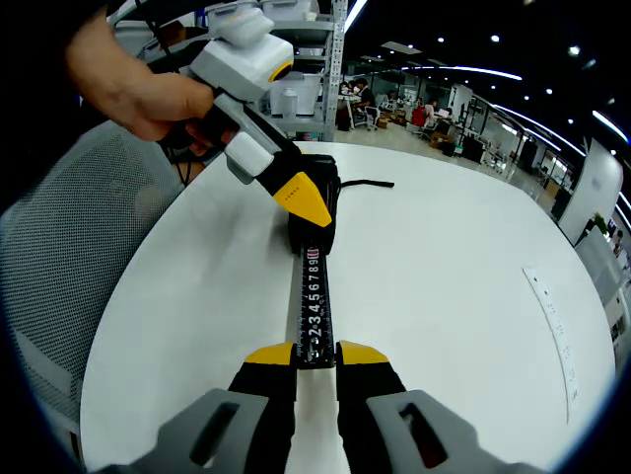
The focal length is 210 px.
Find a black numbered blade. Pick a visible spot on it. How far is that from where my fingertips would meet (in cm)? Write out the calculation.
Where the fingertips would meet: at (325, 340), depth: about 12.5 cm
Black numbered blade: at (316, 346), depth: about 11.3 cm
Forward = object depth - fingertip depth = 11.3 - 12.5 = -1.2 cm
Right of the fingertips: about -0.5 cm
Down from the fingertips: about -0.2 cm
Straight-line distance = sqrt(forward^2 + right^2 + down^2) = sqrt((-1.2)^2 + (-0.5)^2 + (-0.2)^2) = 1.3 cm
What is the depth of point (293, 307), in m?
0.168
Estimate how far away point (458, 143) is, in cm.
322.4
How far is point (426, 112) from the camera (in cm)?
352.6
